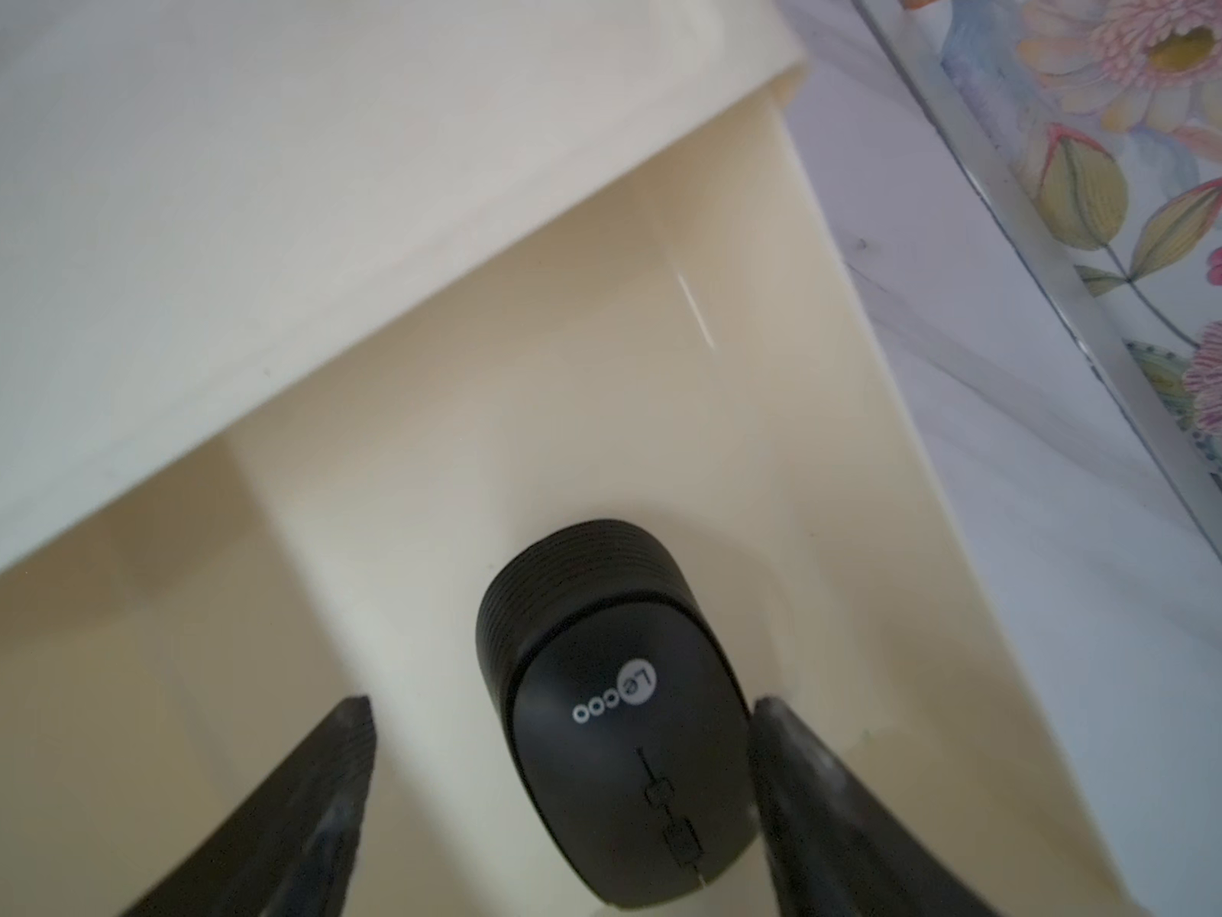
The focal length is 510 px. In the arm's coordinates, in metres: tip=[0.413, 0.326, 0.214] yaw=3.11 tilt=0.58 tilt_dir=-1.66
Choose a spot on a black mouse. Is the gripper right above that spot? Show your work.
Black mouse: at (608, 673)
Where the gripper would land: (558, 693)
Error right in the picture: about 0.012 m
Error up in the picture: about 0.004 m
Picture right, in the arm's axes = (cos(yaw), sin(yaw)) = (cos(3.11), sin(3.11)) = (-1.000, 0.032)
Picture up, in the arm's axes = (-sin(yaw), cos(yaw)) = (-0.032, -1.000)
Move = error right * picture right + error up * picture up = 0.012 * (-1.000, 0.032) + 0.004 * (-0.032, -1.000) = (-0.012, -0.004) m
New position = tip + move = (0.413, 0.326) + (-0.012, -0.004) = (0.401, 0.322) m
Length of the move = sqrt((-0.012)^2 + (-0.004)^2) = 0.013 m
Lined up (within 0.02 m)? 0.013 < 0.02, so yes
